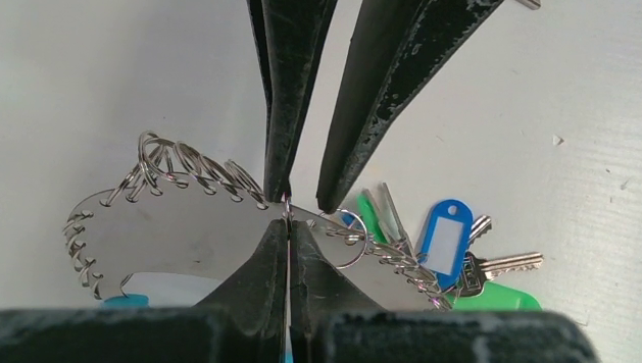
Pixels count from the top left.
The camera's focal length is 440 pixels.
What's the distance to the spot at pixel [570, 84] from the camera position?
Its depth is about 25.1 centimetres.
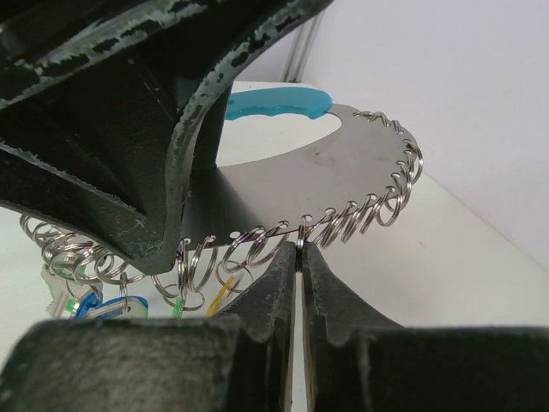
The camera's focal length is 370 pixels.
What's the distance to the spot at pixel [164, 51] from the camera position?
Its depth is about 7.2 centimetres.
